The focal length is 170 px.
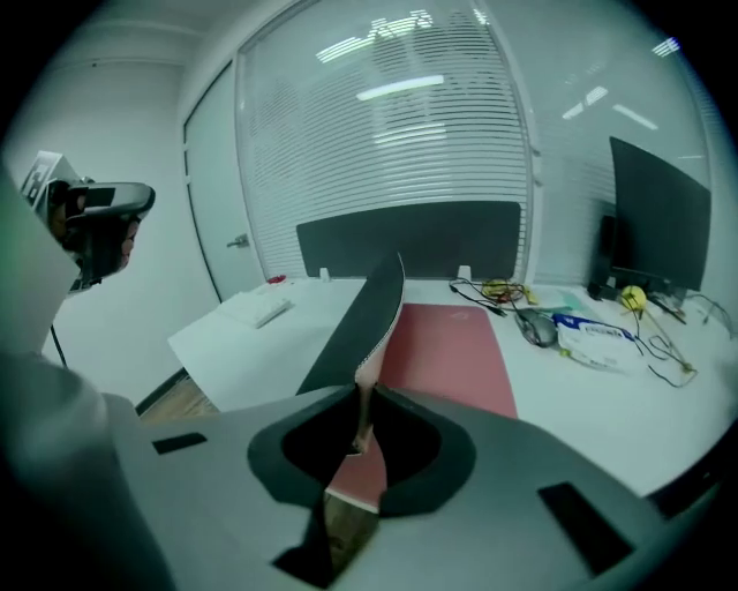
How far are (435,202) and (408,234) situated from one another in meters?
0.126

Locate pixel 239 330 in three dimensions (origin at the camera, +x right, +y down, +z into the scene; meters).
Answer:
(-0.366, 0.094, 0.422)

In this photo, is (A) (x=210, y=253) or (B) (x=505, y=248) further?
(A) (x=210, y=253)

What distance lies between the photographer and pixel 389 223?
0.530 metres

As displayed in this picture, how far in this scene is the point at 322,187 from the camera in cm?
59.8

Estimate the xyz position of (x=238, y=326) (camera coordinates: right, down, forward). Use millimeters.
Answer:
(-390, 86, 445)

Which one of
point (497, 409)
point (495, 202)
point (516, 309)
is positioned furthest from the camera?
point (495, 202)

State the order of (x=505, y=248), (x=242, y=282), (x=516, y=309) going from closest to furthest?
(x=516, y=309) → (x=505, y=248) → (x=242, y=282)

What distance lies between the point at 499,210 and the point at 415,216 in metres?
0.247

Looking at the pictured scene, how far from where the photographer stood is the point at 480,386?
0.201m

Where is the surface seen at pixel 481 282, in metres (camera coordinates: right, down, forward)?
(0.355, -0.048, 0.492)

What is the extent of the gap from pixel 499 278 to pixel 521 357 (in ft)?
1.091

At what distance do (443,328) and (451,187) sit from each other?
16.80 inches

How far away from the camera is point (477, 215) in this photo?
0.421 meters

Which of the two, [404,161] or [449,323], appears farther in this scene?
[404,161]

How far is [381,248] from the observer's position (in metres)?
0.579

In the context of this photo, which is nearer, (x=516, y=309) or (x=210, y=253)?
(x=516, y=309)

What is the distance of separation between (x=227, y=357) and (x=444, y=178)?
2.470 feet

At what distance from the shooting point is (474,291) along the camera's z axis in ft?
1.473

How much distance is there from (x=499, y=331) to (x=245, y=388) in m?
0.478

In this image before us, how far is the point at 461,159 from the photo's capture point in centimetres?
40.2

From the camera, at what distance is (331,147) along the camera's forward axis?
51.7 cm

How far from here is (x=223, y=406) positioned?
0.204 m
